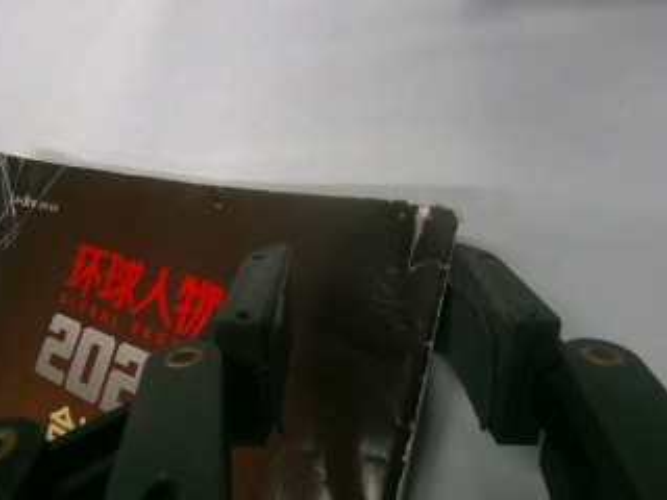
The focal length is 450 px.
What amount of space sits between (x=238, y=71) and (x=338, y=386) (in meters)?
0.125

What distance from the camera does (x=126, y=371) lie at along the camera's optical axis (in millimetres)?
142

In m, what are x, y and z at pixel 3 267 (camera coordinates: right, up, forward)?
(-0.144, -0.008, 0.194)

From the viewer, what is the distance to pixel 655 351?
93 millimetres

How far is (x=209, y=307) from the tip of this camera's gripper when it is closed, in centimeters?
4.6

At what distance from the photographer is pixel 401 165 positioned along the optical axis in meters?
0.128

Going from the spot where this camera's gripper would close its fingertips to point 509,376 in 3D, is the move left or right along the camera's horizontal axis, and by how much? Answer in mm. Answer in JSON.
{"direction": "right", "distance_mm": 20}

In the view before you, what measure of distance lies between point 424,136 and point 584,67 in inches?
1.67

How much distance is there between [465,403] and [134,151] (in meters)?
0.154

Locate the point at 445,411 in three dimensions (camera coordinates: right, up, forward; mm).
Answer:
(24, -35, 98)

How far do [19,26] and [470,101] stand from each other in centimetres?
27.1

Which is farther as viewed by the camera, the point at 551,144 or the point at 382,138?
the point at 382,138

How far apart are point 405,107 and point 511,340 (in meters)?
0.085

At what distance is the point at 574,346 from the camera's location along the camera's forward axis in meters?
0.068

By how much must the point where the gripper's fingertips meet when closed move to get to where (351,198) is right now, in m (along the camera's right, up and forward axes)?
(-0.003, 0.019, 0.000)

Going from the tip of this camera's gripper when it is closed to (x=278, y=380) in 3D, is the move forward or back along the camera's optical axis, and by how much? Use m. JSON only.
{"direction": "back", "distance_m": 0.032}

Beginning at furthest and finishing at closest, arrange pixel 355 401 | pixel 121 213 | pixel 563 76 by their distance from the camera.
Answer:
pixel 121 213
pixel 563 76
pixel 355 401

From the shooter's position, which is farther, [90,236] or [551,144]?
[90,236]

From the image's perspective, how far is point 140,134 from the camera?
18.2 centimetres

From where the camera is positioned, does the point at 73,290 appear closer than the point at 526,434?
No

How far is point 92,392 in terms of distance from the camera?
0.487 ft

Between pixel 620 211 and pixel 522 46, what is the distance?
0.172 ft

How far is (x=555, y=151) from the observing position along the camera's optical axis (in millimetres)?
112

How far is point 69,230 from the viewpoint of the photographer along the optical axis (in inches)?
7.09

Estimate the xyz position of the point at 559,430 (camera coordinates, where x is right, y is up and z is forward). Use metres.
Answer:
(0.032, -0.026, 0.065)

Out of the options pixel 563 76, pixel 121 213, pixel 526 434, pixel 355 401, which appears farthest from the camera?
pixel 121 213

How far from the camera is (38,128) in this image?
21.8cm
